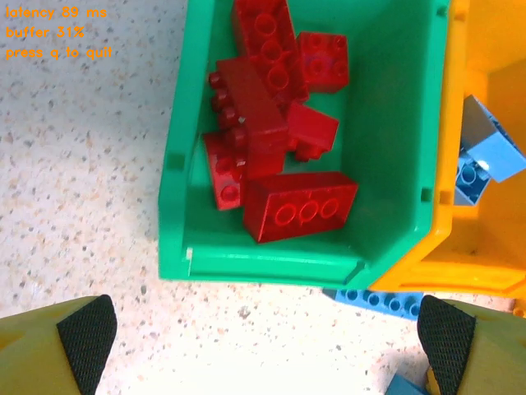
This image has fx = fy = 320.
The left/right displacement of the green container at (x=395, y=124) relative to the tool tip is 0.066 metres to the right.
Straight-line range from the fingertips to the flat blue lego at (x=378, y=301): 0.135 metres.
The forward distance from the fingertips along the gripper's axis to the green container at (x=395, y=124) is 0.099 metres.
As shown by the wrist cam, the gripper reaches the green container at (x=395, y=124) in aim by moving up.
